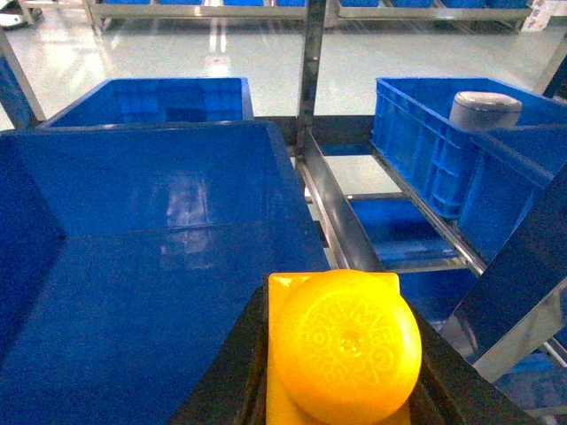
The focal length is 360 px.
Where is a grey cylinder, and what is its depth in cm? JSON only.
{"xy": [477, 110], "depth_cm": 78.4}
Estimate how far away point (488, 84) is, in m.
0.944
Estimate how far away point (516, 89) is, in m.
0.860
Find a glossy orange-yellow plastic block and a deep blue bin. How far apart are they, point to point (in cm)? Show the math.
Glossy orange-yellow plastic block: at (345, 347), depth ≈ 6.3 cm
Deep blue bin: at (122, 101), depth ≈ 86.2 cm
Gap in the image plane ≈ 52.0 cm
Depth gap = 86.2 - 6.3 = 79.9 cm
Distance = √(gap in the image plane² + depth gap²) = √(52.0² + 79.9²) = 95.3 cm
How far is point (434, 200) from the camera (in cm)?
67.0
